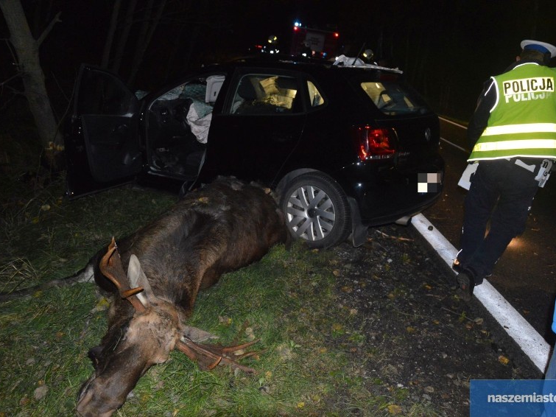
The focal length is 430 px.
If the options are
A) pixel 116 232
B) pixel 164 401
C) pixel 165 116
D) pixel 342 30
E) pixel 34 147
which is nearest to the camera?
pixel 164 401

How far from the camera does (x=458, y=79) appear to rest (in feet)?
133

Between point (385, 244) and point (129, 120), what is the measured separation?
3.48m

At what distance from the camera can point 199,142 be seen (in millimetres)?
5847

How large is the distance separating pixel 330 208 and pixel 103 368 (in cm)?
278

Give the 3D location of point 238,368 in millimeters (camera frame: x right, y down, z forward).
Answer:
(-265, 1083, 2892)

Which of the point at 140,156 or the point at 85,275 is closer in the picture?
the point at 85,275

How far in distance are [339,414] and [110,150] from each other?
4012 mm

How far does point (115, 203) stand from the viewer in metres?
5.59

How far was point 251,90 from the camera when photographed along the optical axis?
16.3ft

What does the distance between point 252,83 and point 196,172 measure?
4.90ft

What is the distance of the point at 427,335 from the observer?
3519 mm

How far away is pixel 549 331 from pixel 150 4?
10.5 metres

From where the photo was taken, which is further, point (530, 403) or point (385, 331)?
point (385, 331)

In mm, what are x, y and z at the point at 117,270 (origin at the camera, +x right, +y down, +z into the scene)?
(-957, 370, 2532)

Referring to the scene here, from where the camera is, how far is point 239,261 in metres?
3.89

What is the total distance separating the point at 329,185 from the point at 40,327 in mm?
2880

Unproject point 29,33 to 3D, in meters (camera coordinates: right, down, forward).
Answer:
(-3.32, -2.33, 5.65)

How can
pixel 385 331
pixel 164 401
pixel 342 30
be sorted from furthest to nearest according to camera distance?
pixel 342 30 > pixel 385 331 > pixel 164 401

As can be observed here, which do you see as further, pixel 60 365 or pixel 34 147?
pixel 34 147

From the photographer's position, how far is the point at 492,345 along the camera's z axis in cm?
347

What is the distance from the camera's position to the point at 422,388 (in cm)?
301

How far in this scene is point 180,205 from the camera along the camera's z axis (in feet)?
12.7
